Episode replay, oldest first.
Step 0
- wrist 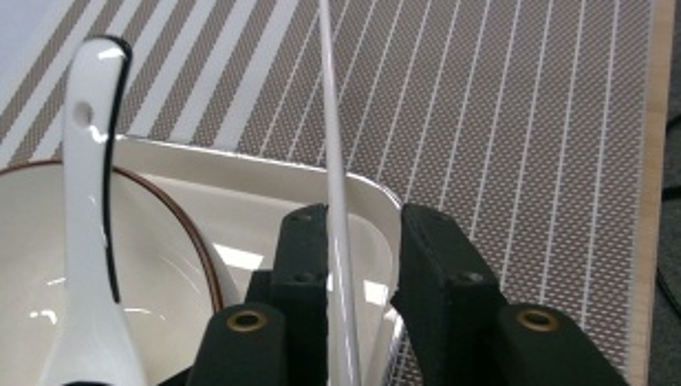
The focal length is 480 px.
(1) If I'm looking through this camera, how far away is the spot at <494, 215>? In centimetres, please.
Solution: The camera is 17.1cm from the spot at <494, 215>.
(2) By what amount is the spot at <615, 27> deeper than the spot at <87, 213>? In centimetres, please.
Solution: Something like 7.7cm.
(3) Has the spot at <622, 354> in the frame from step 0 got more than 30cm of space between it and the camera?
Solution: no
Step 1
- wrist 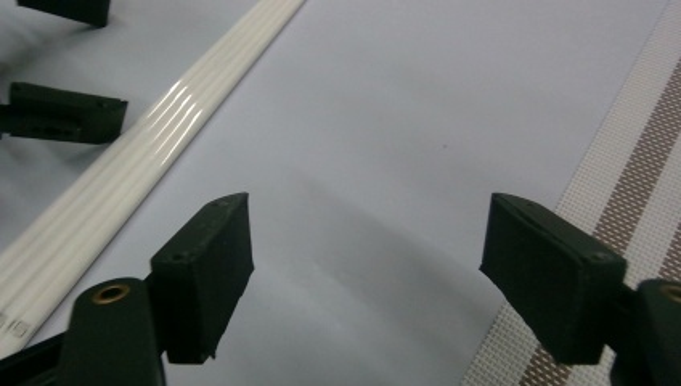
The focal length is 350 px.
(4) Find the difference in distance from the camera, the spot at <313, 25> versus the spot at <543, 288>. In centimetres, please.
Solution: Close to 11.2cm.
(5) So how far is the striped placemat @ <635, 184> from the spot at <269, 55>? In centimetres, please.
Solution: They're about 17.3cm apart.
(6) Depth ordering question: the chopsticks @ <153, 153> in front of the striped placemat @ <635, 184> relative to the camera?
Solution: no
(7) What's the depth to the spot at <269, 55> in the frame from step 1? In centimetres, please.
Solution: Its depth is about 18.2cm.
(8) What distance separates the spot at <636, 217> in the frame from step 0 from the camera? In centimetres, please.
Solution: Looks like 16.2cm.
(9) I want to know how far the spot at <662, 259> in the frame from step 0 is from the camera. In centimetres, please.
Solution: 78.3cm from the camera.
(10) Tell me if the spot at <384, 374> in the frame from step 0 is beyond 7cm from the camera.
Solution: yes
